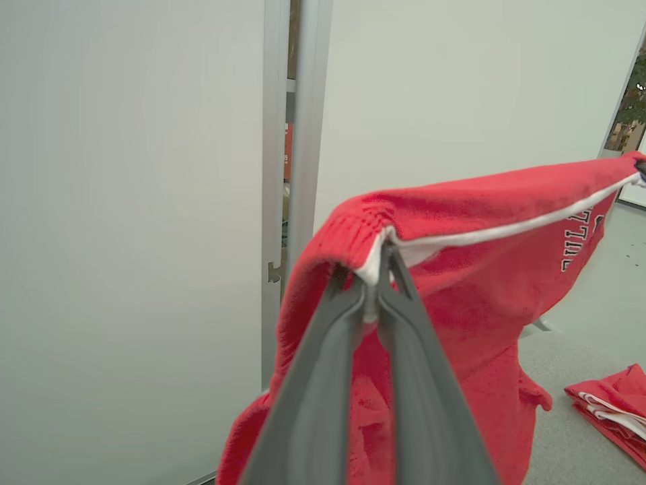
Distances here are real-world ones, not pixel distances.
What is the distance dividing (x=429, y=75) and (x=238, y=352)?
0.540m

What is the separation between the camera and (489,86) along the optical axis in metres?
0.564

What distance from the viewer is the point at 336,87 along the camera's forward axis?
43.7cm

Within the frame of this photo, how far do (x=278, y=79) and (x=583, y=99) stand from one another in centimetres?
79.9

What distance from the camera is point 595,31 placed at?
25.44 inches

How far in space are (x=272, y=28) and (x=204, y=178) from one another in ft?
0.620

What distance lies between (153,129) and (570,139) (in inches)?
36.78

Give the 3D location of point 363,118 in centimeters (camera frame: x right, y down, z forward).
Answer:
(6.1, -18.4, 47.6)

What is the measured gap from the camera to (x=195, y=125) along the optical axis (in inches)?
14.83

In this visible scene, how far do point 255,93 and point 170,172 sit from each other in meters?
0.133

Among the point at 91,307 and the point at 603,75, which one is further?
the point at 603,75

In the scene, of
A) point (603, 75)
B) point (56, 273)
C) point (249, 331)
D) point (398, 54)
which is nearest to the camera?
point (56, 273)

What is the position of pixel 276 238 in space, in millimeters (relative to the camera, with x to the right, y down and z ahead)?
(-66, -6, 493)

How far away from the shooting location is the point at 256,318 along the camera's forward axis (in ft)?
1.766

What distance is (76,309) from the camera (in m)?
0.407

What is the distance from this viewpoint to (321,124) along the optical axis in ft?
1.473

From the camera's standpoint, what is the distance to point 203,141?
388 mm

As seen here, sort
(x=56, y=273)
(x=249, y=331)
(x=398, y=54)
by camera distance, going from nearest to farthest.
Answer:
(x=56, y=273)
(x=398, y=54)
(x=249, y=331)

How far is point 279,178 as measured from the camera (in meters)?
0.452

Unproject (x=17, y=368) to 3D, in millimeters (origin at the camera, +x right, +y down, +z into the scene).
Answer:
(-354, 146, 406)

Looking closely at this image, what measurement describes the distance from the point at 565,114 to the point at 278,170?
28.90 inches

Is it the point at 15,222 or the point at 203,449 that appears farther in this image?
the point at 203,449

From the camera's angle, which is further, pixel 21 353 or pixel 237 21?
pixel 21 353
